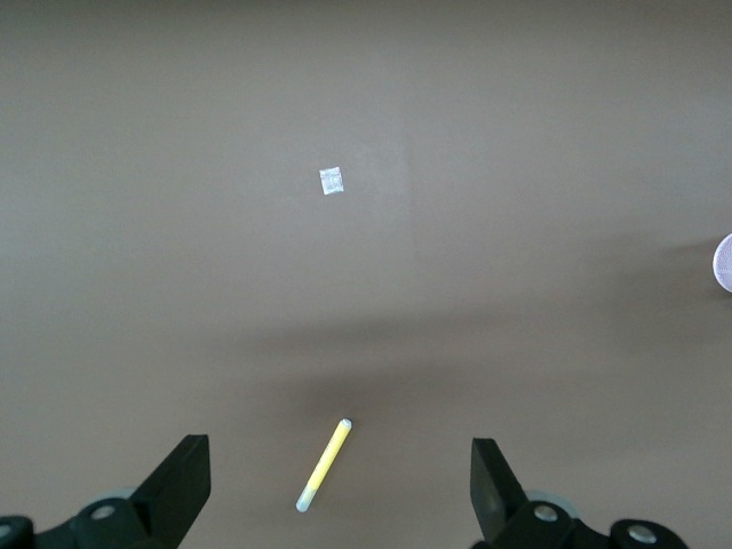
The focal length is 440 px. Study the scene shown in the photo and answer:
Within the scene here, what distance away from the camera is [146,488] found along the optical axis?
4.51 inches

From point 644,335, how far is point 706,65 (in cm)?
32.6

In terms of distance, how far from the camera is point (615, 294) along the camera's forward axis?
1.786 feet

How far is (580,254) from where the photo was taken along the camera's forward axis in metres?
0.539

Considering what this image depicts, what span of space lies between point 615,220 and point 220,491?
60.3 cm

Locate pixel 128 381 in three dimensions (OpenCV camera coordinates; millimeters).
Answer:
(-303, 129, 555)

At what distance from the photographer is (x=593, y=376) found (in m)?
0.555

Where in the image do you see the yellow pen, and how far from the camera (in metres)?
(323, 464), 0.561 metres

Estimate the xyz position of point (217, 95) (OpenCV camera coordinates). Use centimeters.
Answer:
(-17.8, -21.6, 51.8)

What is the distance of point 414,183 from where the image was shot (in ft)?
1.737

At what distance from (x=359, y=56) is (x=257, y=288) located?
0.300 meters

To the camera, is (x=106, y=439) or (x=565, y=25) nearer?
(x=565, y=25)

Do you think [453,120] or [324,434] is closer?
[453,120]

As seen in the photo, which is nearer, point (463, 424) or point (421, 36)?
point (421, 36)

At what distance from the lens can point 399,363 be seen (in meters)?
0.553

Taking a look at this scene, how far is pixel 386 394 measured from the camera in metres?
0.557

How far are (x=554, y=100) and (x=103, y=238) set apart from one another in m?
0.565

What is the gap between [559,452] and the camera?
1.857ft
